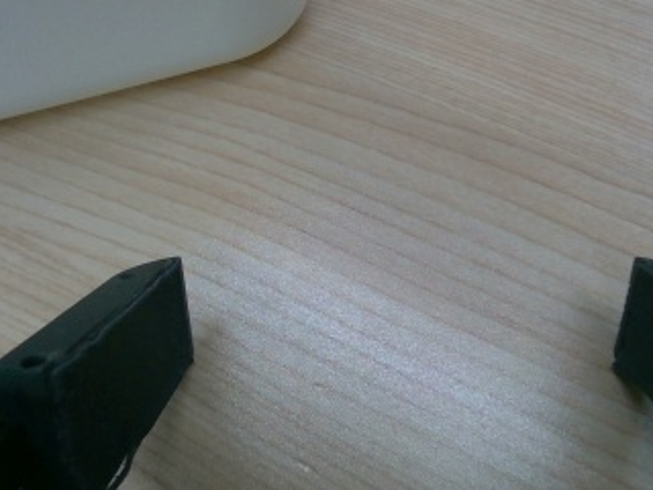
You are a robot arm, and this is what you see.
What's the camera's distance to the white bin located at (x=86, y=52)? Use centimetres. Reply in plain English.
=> Roughly 11.9 cm from the viewpoint.
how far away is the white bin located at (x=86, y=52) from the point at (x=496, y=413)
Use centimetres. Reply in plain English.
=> Around 13.3 cm.
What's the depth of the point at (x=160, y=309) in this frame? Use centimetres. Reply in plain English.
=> Roughly 7.6 cm.
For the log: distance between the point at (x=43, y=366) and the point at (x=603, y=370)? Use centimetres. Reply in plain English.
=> approx 10.4 cm
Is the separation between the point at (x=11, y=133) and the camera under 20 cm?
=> Yes.
